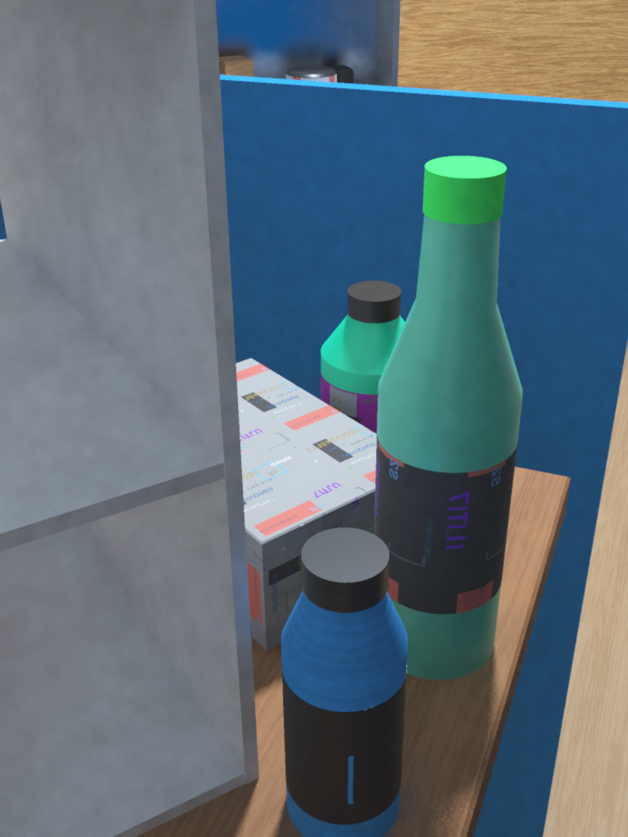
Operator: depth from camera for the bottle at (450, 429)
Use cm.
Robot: It's 37.9 cm away.
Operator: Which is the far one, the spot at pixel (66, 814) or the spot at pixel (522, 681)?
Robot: I think the spot at pixel (522, 681).
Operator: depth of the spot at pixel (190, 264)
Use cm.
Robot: 29.6 cm, roughly.
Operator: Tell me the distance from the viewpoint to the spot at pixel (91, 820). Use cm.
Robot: Depth: 37.5 cm.
